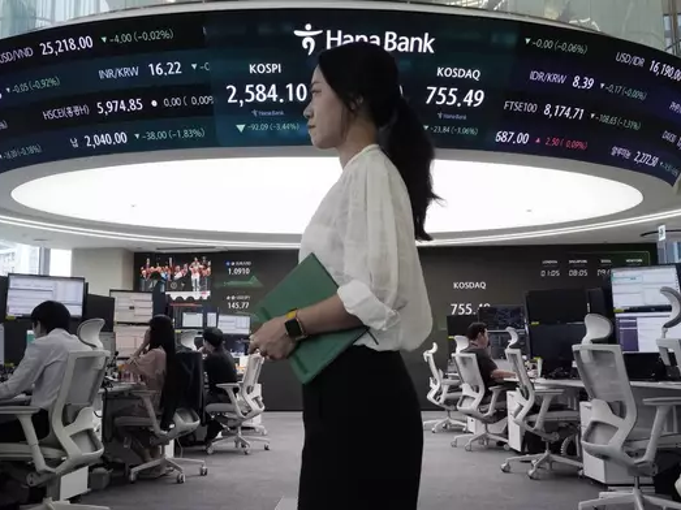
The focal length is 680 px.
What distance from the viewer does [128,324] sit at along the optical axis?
6.64 metres

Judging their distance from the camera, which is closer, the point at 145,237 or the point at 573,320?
the point at 573,320

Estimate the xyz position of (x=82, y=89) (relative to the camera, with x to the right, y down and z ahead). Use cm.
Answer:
(-213, -137, 558)

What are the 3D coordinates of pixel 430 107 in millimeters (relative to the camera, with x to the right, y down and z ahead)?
(750, -1235, 5681)

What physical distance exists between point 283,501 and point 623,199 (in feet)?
22.0

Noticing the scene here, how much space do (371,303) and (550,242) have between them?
38.7 feet

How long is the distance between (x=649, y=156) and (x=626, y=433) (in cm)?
354

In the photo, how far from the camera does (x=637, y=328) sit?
495 centimetres

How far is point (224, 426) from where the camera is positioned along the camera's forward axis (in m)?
7.68

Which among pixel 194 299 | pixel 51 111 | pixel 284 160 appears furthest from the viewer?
pixel 194 299

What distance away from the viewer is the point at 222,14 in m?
5.26

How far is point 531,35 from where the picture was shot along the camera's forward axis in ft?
18.1

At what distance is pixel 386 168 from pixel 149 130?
5012 millimetres

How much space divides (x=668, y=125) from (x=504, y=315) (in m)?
5.65

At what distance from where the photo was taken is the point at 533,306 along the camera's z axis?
20.0 ft

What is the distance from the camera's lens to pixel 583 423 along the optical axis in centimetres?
498

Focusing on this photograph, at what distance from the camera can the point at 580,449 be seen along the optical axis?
587cm

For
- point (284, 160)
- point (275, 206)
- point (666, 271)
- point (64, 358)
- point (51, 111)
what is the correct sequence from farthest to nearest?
point (275, 206)
point (284, 160)
point (51, 111)
point (666, 271)
point (64, 358)

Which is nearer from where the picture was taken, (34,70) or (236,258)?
(34,70)

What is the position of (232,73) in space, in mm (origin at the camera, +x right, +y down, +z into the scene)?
(-867, -1456, 5424)

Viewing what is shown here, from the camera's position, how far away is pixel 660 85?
6075mm

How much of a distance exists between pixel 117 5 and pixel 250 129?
5.02 feet

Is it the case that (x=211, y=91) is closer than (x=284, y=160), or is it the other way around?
(x=211, y=91)
